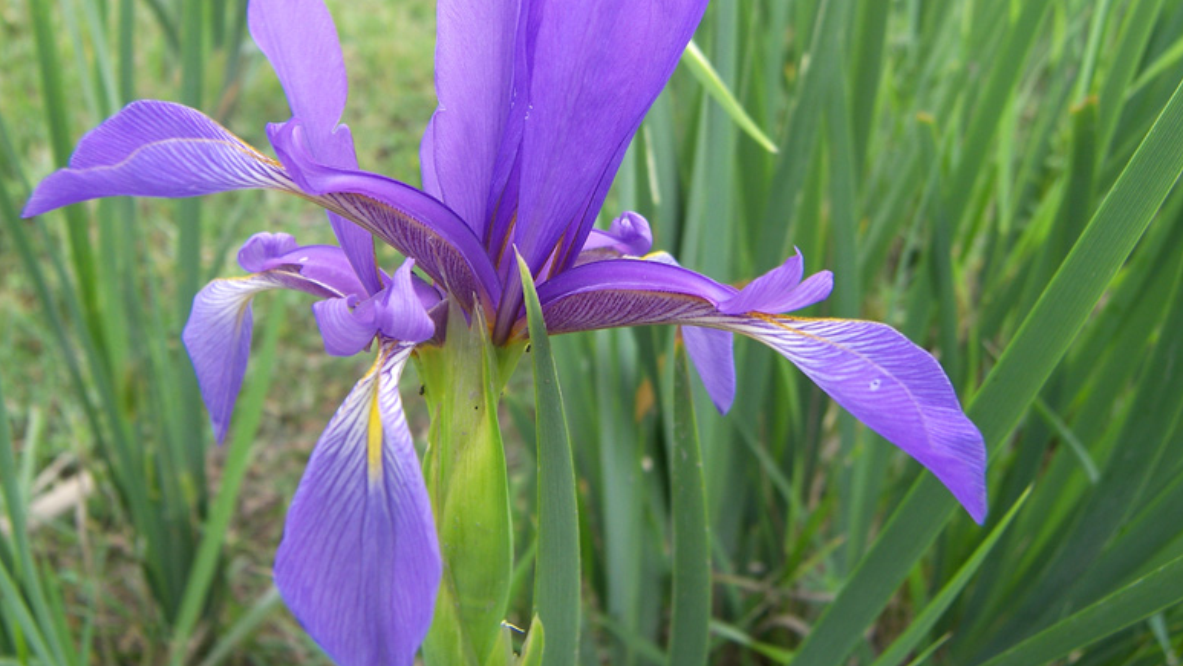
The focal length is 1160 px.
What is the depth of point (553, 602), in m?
0.147
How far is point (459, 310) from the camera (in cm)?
14.9
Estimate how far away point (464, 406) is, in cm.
14.4
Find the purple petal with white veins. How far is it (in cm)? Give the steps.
Location: (808, 343)
Opposite edges: (576, 267), (983, 438)
Apparent size = √((983 − 576)² + (438 − 267)²) = 441 px
Actual size ≈ 5.3 cm
Depth = focal length × actual size ÷ apparent size = 1160 × 5.3 ÷ 441 = 13.9 cm
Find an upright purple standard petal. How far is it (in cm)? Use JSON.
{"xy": [600, 62], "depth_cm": 13.8}
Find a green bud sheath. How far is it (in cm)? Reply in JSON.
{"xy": [469, 527], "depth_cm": 14.2}
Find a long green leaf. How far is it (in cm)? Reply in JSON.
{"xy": [684, 587], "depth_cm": 17.0}
